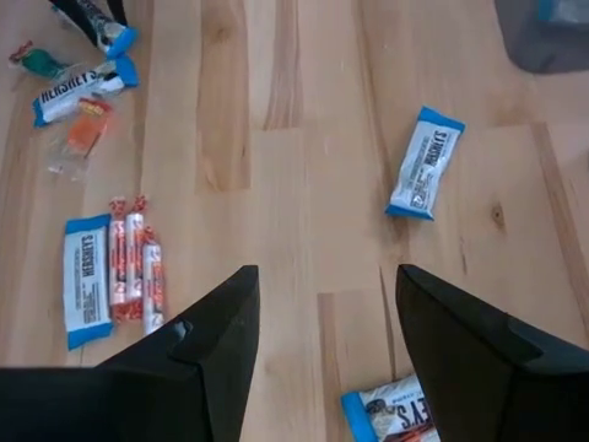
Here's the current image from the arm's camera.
Find the real distance, not the image one, between the spot at pixel 431,361 and the lone blue-and-white bar at 423,162.
208 millimeters
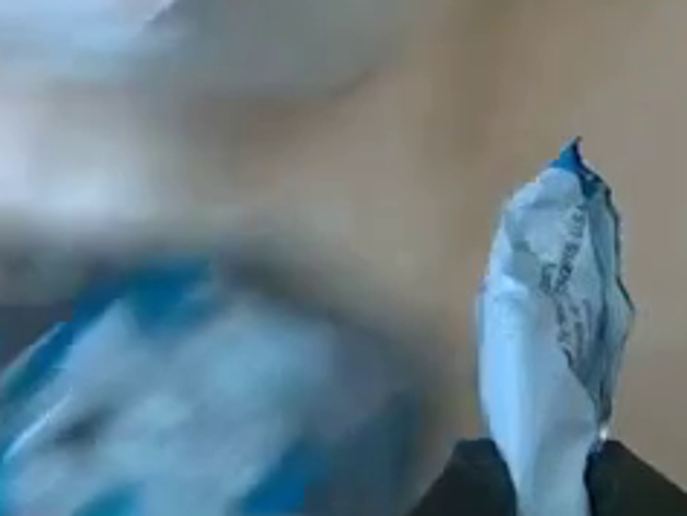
Find the real distance, not the image one, between the spot at pixel 439,100 and the blue-and-white candy bar at 552,326.
177 millimeters
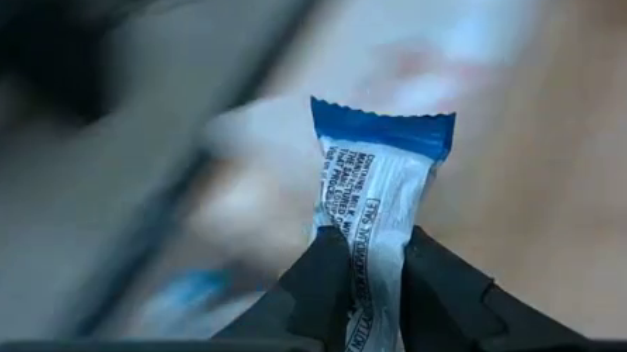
Find the real distance, not the image one, between the spot at pixel 317,252 and the blue-ended white candy bar at 369,196.
20 millimeters
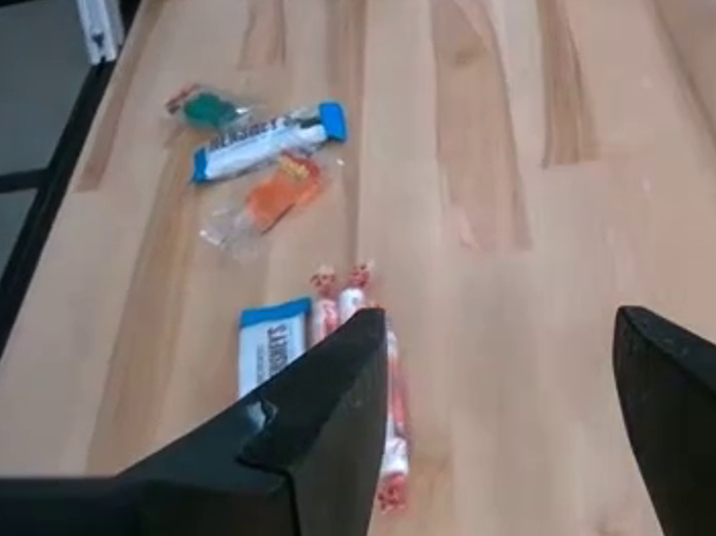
Find the real distance, not the image one, between the spot at pixel 58,463 and the spot at pixel 133,33.
327 millimeters
